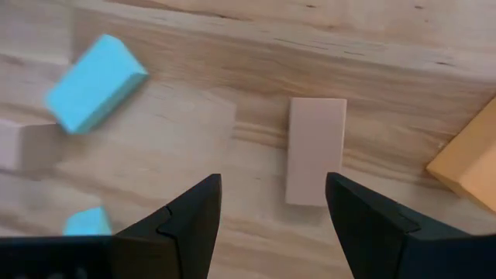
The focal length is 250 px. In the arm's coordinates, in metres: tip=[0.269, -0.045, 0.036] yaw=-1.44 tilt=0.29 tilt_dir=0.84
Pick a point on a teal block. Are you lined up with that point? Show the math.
Teal block: pixel (94, 84)
Spot straight below the gripper: (285, 158)
Offset right in the image ≈ -0.116 m
Offset up in the image ≈ 0.046 m
Image right, in the arm's axes = (cos(yaw), sin(yaw)) = (cos(-1.44), sin(-1.44)) = (0.130, -0.991)
Image up, in the arm's axes = (-sin(yaw), cos(yaw)) = (0.991, 0.130)
Move = offset right × image right + offset up × image up = -0.116 × (0.130, -0.991) + 0.046 × (0.991, 0.130) = (0.031, 0.121) m
Target = tip + move = (0.269, -0.045) + (0.031, 0.121) = (0.300, 0.076) m
Length of the move = √(0.031² + 0.121²) = 0.125 m
Lined up (within 0.02 m)? 0.125 ≥ 0.02, so no
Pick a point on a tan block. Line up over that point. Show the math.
Tan block: pixel (317, 151)
Spot straight below the gripper: (285, 158)
Offset right in the image ≈ 0.020 m
Offset up in the image ≈ 0.004 m
Image right, in the arm's axes = (cos(yaw), sin(yaw)) = (cos(-1.44), sin(-1.44)) = (0.130, -0.991)
Image up, in the arm's axes = (-sin(yaw), cos(yaw)) = (0.991, 0.130)
Move = offset right × image right + offset up × image up = 0.020 × (0.130, -0.991) + 0.004 × (0.991, 0.130) = (0.007, -0.019) m
Target = tip + move = (0.269, -0.045) + (0.007, -0.019) = (0.276, -0.064) m
Length of the move = √(0.007² + (-0.019)²) = 0.02025 m
Already lined up (within 0.02 m)? 0.02025 ≥ 0.02, so no
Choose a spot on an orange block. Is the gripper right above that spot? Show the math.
Orange block: pixel (469, 158)
Spot straight below the gripper: (285, 158)
Offset right in the image ≈ 0.089 m
Offset up in the image ≈ 0.008 m
Image right, in the arm's axes = (cos(yaw), sin(yaw)) = (cos(-1.44), sin(-1.44)) = (0.130, -0.991)
Image up, in the arm's axes = (-sin(yaw), cos(yaw)) = (0.991, 0.130)
Move = offset right × image right + offset up × image up = 0.089 × (0.130, -0.991) + 0.008 × (0.991, 0.130) = (0.019, -0.087) m
Target = tip + move = (0.269, -0.045) + (0.019, -0.087) = (0.288, -0.132) m
Length of the move = √(0.019² + (-0.087)²) = 0.089 m
Lined up (within 0.02 m)? 0.089 ≥ 0.02, so no
